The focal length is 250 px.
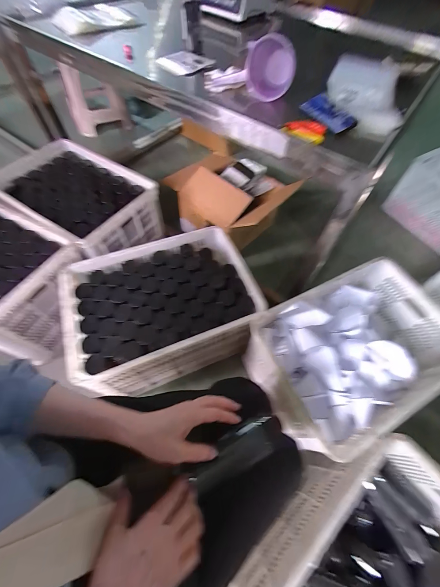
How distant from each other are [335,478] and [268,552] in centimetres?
25.2

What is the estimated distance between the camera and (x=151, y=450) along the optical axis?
1.145 feet

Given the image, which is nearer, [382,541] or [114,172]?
[382,541]

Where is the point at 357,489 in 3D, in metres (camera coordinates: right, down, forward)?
(0.314, 0.445, 0.557)

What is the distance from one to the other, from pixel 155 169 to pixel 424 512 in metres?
2.052

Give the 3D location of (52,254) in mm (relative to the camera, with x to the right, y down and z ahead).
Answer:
(-583, -140, 889)

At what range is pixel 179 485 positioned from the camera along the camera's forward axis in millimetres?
381

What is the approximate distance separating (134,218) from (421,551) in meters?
1.390

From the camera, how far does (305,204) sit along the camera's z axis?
1440 millimetres

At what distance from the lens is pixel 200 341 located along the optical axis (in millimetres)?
765

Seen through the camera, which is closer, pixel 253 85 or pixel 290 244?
pixel 253 85

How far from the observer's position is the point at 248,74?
0.708 m

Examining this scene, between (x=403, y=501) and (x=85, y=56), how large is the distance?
166.7 cm

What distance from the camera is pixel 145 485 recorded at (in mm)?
386

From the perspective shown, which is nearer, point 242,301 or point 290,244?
point 242,301

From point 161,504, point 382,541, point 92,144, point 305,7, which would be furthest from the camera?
point 92,144

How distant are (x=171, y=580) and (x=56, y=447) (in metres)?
0.231

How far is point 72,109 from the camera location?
5.822ft

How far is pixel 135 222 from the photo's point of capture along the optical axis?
3.567 feet

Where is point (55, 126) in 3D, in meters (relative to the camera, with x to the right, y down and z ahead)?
(-0.935, -0.955, 1.428)

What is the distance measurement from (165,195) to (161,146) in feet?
2.205

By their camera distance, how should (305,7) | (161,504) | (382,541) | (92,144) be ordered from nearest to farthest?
(161,504) < (382,541) < (305,7) < (92,144)

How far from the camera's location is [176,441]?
14.05 inches
